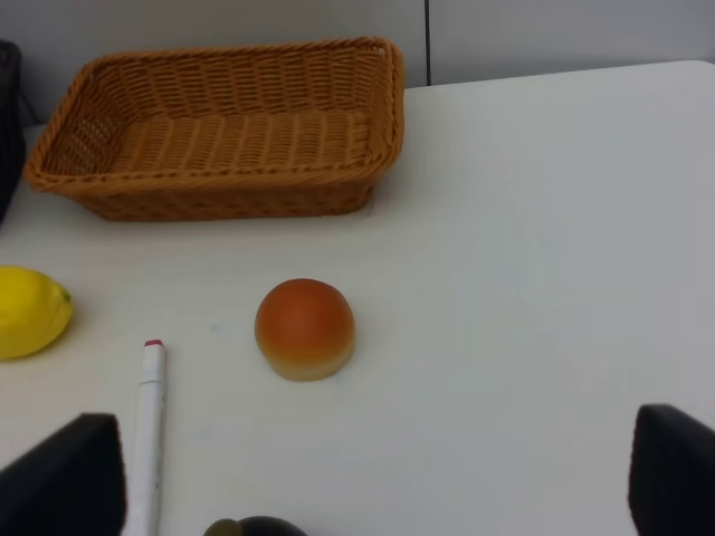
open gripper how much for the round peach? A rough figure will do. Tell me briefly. Maybe 6cm.
